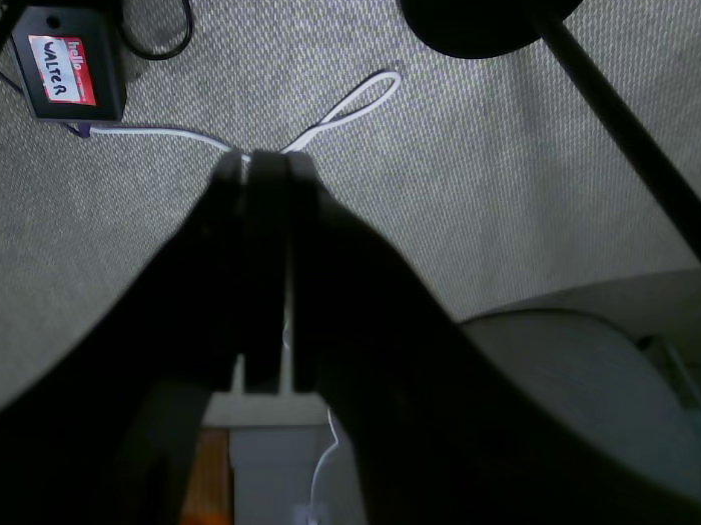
Which one is more in the foreground, pixel x=503, y=345 or pixel x=293, y=147?
Pretty sure it's pixel x=293, y=147.
Determine whether pixel x=279, y=85 is positioned at a distance of less than 40 centimetres from the camera.
No
I want to know how far pixel x=451, y=233 is from the camera. I need it in cm.
Roughly 101.7 centimetres.
Quick check: how far is pixel x=279, y=85 from pixel x=503, y=345? I need it in cm.
Best guess: 76.9 centimetres.
So how far away from us is pixel x=619, y=361 in this picture? I need it in cm.
Roughly 126.5 centimetres.
camera to pixel x=544, y=251 distance pls
I need it in cm.
110.3 centimetres from the camera.
